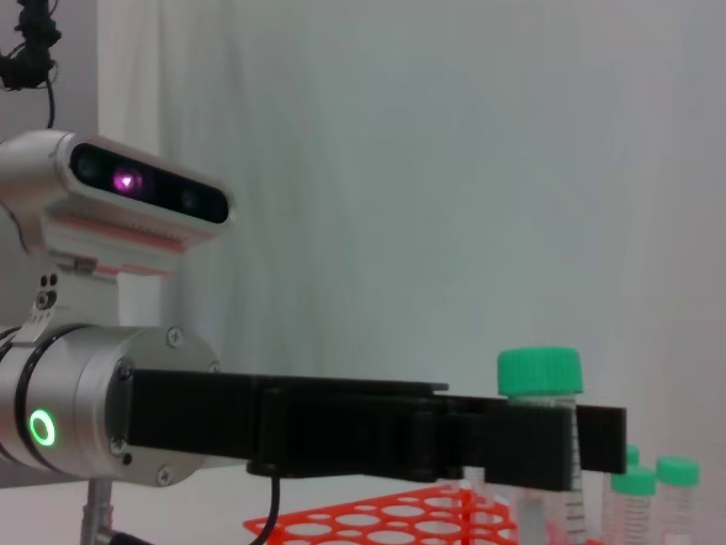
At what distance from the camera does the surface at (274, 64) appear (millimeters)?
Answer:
983 millimeters.
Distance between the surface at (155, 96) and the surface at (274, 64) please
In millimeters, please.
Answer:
163 millimeters.
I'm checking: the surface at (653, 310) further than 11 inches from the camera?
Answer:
Yep.
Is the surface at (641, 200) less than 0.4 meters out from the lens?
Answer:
Nope.
